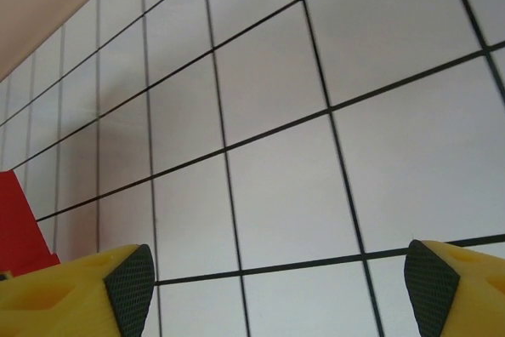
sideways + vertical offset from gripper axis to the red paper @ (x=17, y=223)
left 25.7 cm, down 15.4 cm
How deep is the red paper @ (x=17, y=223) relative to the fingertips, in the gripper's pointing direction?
19.0 cm
